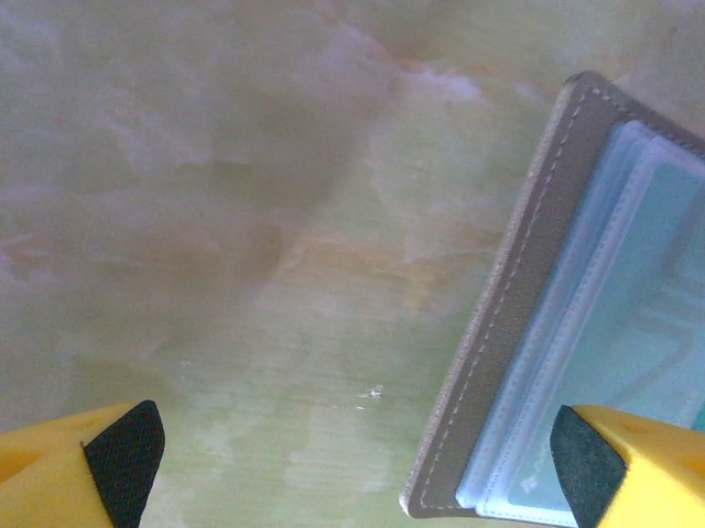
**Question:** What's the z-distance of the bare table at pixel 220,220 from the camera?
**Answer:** ~94 mm

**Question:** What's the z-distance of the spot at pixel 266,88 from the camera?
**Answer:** ~89 mm

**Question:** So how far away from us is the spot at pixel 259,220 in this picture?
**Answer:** ~95 mm

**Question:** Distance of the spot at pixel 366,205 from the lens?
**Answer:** ~98 mm

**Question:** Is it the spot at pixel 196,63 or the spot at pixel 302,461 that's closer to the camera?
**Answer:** the spot at pixel 196,63

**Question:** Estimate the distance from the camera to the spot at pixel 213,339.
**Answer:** ~99 mm

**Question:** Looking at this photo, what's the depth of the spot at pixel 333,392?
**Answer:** ~107 mm

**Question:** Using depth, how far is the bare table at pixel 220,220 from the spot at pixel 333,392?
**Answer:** ~49 mm

